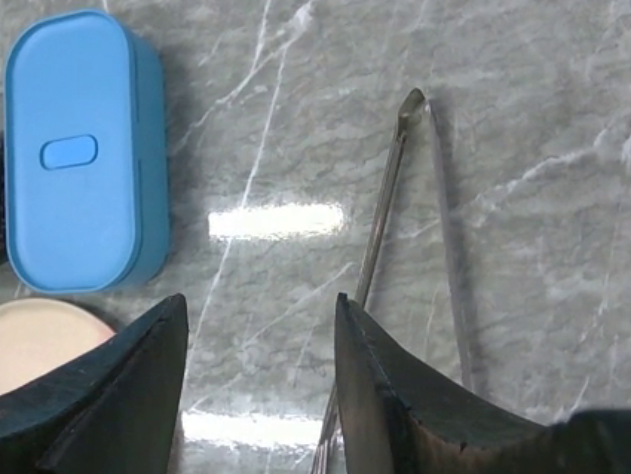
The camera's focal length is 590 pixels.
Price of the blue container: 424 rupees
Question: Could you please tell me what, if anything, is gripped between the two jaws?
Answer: The jaws are open and nothing appears to be gripped between them.

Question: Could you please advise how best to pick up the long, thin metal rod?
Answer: Grip it gently across its narrow shaft.

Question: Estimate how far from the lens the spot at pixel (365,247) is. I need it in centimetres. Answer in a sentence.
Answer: Measured from the camera, the spot at pixel (365,247) is 37.5 centimeters away.

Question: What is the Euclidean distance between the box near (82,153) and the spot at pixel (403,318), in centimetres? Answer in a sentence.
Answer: Taking depth into account, the box near (82,153) and the spot at pixel (403,318) are 23.3 centimeters apart.

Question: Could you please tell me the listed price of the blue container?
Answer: 424 rupees

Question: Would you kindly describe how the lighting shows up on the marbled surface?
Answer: Bright light reflects off the glossy surface as white glare patches.

